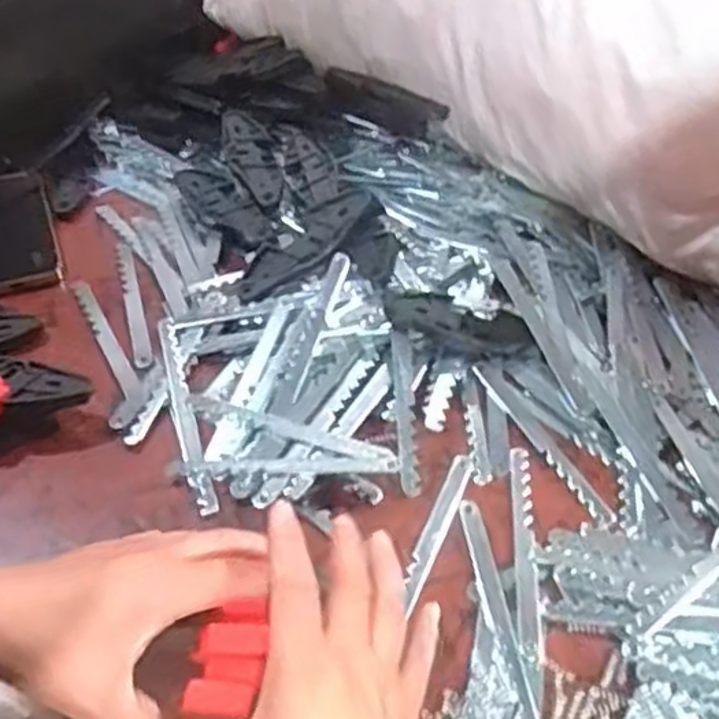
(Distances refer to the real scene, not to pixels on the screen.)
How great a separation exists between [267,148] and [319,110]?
0.059m

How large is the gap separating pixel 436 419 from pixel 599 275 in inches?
7.91

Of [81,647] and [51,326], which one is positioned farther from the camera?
[51,326]

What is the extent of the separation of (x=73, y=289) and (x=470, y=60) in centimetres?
37.4

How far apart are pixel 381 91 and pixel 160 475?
1.278 feet

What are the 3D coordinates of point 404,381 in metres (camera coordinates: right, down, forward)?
(0.031, 0.015, 0.606)

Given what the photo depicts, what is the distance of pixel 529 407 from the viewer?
0.603 meters

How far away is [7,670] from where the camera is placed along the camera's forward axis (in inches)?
15.14

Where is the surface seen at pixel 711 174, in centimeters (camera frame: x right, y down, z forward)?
(25.1, -13.2, 61.6)

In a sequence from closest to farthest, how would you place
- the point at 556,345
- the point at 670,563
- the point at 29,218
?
1. the point at 670,563
2. the point at 556,345
3. the point at 29,218

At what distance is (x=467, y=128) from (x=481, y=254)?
0.456 ft

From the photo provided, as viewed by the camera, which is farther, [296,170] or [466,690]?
[296,170]

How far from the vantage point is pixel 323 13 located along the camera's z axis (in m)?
0.799

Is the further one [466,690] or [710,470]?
[710,470]

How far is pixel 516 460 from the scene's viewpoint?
0.572 meters

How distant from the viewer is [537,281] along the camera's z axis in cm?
68.1

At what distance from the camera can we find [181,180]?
0.767 m

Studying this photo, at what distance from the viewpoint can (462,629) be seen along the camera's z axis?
490mm

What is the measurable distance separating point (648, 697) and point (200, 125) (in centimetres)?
58.8

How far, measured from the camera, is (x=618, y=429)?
1.921 feet

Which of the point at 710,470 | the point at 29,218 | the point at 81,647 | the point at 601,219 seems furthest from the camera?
the point at 29,218

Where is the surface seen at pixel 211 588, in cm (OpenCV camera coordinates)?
(-7.1, 10.9, 42.2)

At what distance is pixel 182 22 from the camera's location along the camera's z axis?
2.951ft
